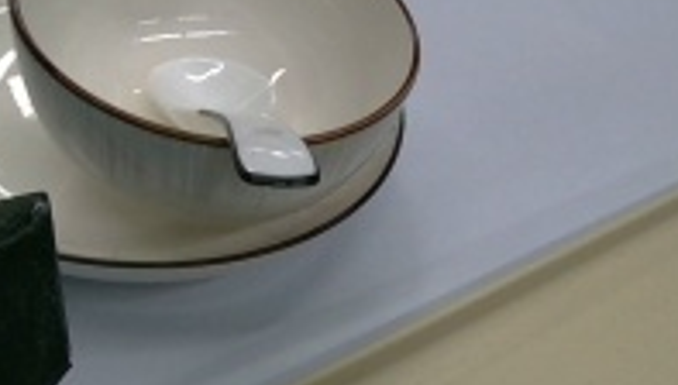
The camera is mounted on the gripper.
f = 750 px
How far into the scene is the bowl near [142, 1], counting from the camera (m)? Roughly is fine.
Approx. 0.25m.
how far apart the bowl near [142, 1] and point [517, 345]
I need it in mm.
Approx. 167mm.
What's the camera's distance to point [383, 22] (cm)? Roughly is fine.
Approx. 24cm.
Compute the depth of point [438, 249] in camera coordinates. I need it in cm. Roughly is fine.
Approx. 27cm.
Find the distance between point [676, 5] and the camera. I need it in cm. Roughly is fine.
Approx. 46cm.
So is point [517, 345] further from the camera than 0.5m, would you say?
No.
